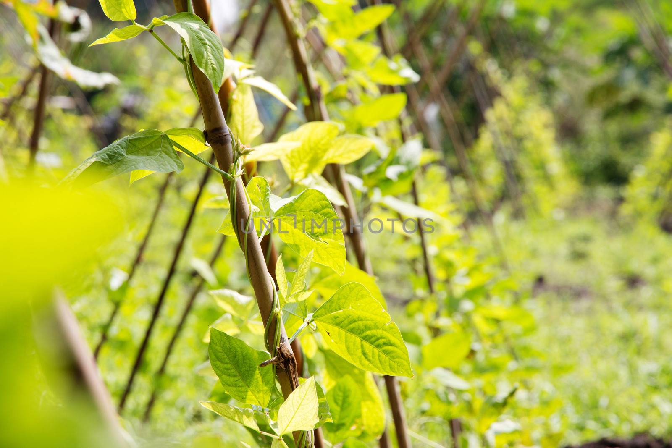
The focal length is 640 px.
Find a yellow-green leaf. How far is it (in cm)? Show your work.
Position in the image: (362, 332)
Edges: (329, 299), (412, 376)
Size in pixels = √((412 - 329)² + (376 - 299)²) = 113 px
Physical size ≈ 11.4 cm
Depth = focal length · physical size / size in pixels = 640 · 11.4 / 113 = 64.6 cm
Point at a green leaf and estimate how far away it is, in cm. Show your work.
Position in the image: (129, 157)
Edges: (65, 179), (171, 148)
Size in pixels = √((171 - 65)² + (179 - 148)²) = 110 px
Physical size ≈ 9.9 cm
Depth = focal length · physical size / size in pixels = 640 · 9.9 / 110 = 57.6 cm
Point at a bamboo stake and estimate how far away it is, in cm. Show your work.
Position in the image: (164, 290)
Edges: (119, 413), (212, 157)
Size in pixels = √((212 - 119)² + (413 - 157)²) = 272 px
Physical size ≈ 64.4 cm
Depth = focal length · physical size / size in pixels = 640 · 64.4 / 272 = 151.5 cm
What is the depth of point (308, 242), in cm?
66.3
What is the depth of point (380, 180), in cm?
108.0
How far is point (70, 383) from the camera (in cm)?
37.0
